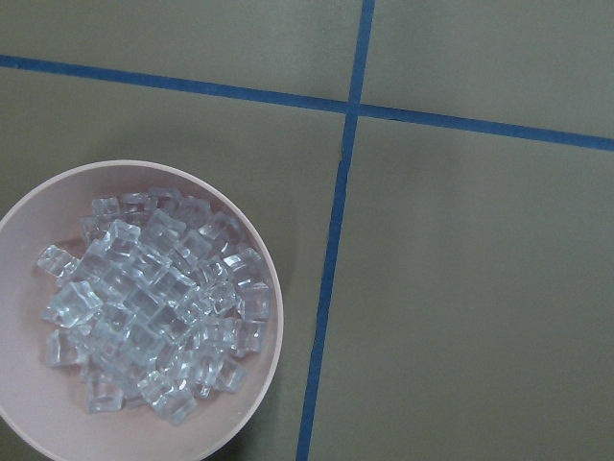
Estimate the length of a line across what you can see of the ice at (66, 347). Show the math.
Physical span ≈ 2.6 cm
Endpoints: (66, 330), (66, 365)
Span in pixels = 365 - 330 = 35 px
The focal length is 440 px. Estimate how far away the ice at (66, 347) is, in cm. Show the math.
Depth = focal length * physical span / span in pixels = 440 * 2.6 / 35 = 32.7 cm
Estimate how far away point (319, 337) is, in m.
0.38
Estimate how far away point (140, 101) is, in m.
0.38
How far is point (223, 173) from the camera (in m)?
0.38
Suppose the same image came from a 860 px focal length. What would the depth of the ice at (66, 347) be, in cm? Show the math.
Depth = focal length * physical span / span in pixels = 860 * 2.6 / 35 = 63.9 cm
